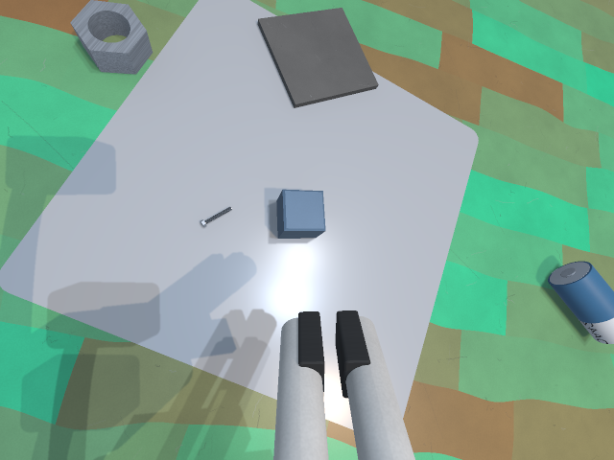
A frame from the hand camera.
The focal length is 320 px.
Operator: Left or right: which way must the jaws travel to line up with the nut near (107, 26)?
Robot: Pretty sure it's left.
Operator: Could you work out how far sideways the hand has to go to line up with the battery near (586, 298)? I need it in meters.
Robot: That's 0.217 m to the right.
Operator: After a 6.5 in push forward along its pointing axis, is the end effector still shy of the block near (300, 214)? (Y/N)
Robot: N
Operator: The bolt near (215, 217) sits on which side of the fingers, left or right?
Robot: Left for the bolt near (215, 217).
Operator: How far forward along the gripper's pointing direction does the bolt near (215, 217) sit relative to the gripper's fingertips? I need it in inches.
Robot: Roughly 4.2 in.
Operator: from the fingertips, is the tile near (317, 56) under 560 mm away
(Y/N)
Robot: Y
